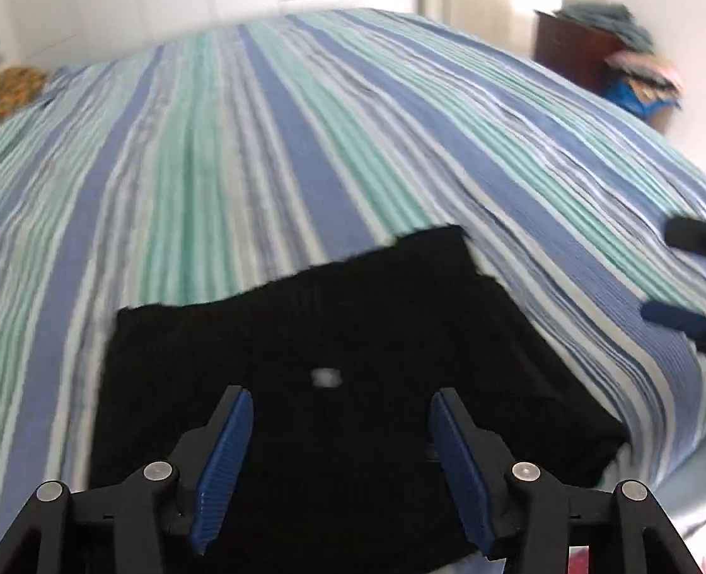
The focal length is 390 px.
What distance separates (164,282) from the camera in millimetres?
393

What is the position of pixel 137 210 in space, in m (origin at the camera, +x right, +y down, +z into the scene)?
(-0.307, -0.111, 0.486)

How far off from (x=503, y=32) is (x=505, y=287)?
3.391 m

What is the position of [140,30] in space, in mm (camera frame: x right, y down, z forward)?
(-1190, -1473, 1612)

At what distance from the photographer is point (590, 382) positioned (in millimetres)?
274

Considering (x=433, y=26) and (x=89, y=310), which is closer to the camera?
(x=89, y=310)

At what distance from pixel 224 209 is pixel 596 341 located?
45.0 cm

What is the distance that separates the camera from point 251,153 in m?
0.565

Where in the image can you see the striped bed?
[280, 142]

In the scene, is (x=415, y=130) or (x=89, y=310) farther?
(x=415, y=130)

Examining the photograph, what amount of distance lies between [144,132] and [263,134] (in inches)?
11.84

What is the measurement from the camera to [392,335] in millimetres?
317

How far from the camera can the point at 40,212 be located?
0.499 meters

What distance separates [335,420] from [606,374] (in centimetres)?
23.3

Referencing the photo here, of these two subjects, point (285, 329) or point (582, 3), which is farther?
point (582, 3)

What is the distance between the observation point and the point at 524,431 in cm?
24.9

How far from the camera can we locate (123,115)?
78.2 cm

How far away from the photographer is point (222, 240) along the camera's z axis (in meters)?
0.436
